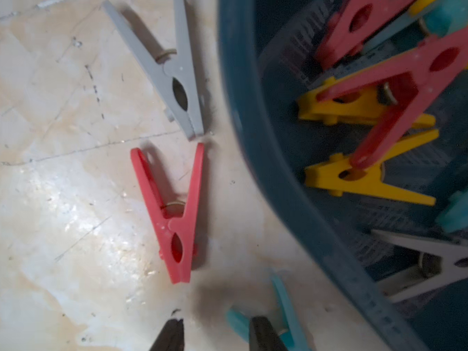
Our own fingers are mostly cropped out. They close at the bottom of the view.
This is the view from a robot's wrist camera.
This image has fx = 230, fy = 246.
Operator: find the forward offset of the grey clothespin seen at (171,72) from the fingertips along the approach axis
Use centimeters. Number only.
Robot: 3.8
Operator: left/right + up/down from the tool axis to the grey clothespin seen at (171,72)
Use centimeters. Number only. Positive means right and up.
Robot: -1.7, +9.0
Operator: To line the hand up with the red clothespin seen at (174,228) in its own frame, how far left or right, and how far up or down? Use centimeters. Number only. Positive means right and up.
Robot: -1.7, +3.7
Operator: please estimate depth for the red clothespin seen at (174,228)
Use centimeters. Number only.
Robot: 9.6
